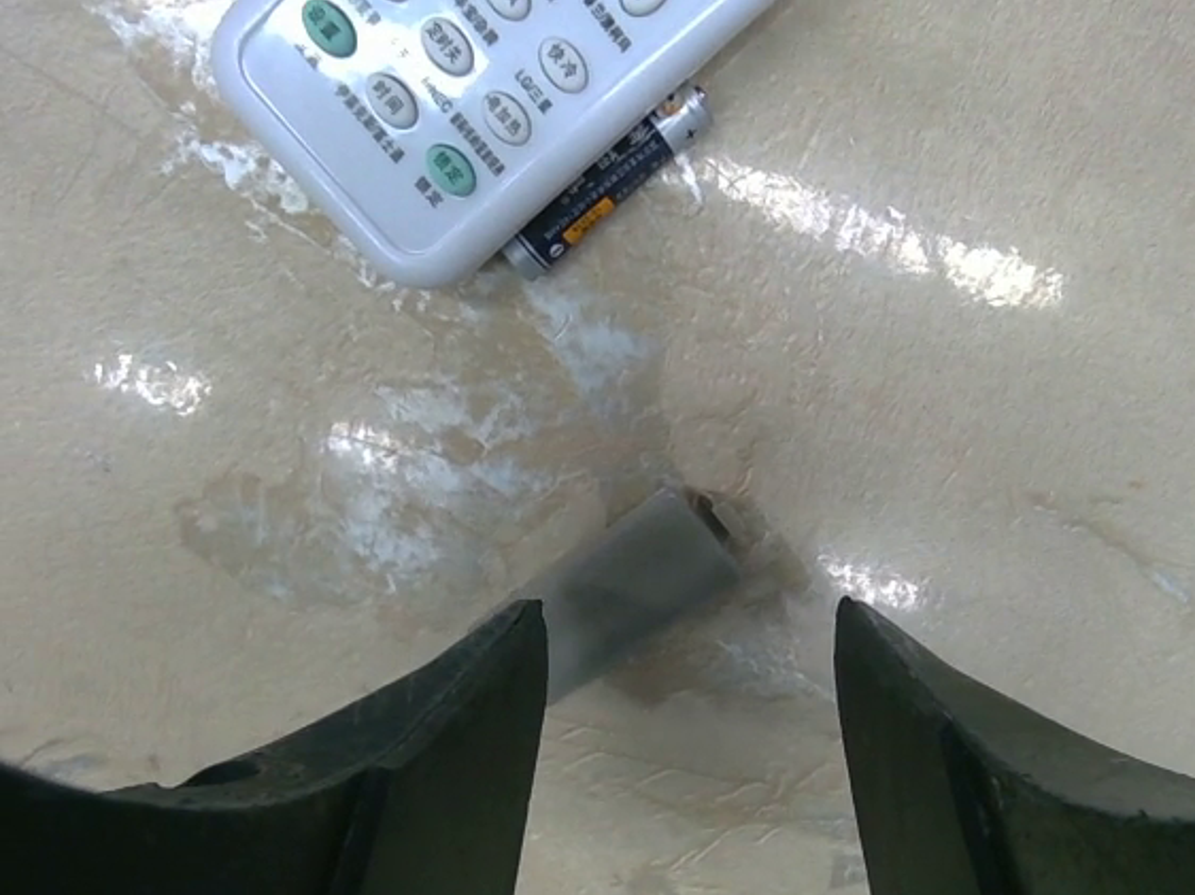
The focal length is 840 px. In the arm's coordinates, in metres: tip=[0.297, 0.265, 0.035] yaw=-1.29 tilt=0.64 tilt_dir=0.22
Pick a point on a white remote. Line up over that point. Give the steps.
White remote: at (432, 117)
Going straight down, the gripper lands at: (686, 581)
Offset right in the image: about -0.039 m
Offset up in the image: about 0.082 m
Image right, in the arm's axes = (cos(yaw), sin(yaw)) = (cos(-1.29), sin(-1.29)) = (0.277, -0.961)
Image up, in the arm's axes = (-sin(yaw), cos(yaw)) = (0.961, 0.277)
Move = offset right * image right + offset up * image up = -0.039 * (0.277, -0.961) + 0.082 * (0.961, 0.277) = (0.068, 0.060) m
Target = tip + move = (0.297, 0.265) + (0.068, 0.060) = (0.365, 0.325) m
Distance to move = sqrt(0.068^2 + 0.060^2) = 0.091 m
Lined up to begin with (within 0.02 m)? 0.091 >= 0.02, so no
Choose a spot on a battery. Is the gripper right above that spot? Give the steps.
Battery: at (683, 117)
Going straight down, the gripper lands at: (686, 581)
Offset right in the image: about 0.000 m
Offset up in the image: about 0.085 m
Image right, in the arm's axes = (cos(yaw), sin(yaw)) = (cos(-1.29), sin(-1.29)) = (0.277, -0.961)
Image up, in the arm's axes = (-sin(yaw), cos(yaw)) = (0.961, 0.277)
Move = offset right * image right + offset up * image up = 0.000 * (0.277, -0.961) + 0.085 * (0.961, 0.277) = (0.082, 0.024) m
Target = tip + move = (0.297, 0.265) + (0.082, 0.024) = (0.379, 0.289) m
Distance to move = sqrt(0.082^2 + 0.024^2) = 0.085 m
Lined up (within 0.02 m)? 0.085 >= 0.02, so no
